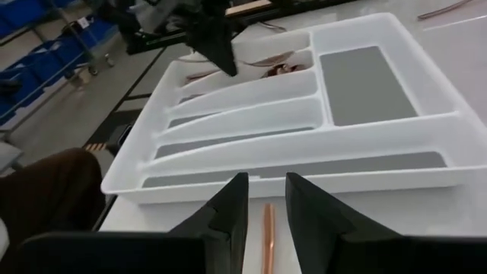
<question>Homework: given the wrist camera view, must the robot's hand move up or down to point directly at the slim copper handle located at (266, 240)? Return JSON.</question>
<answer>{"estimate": "down"}</answer>
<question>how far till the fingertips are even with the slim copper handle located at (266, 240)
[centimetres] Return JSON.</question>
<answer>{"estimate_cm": 9.2}</answer>
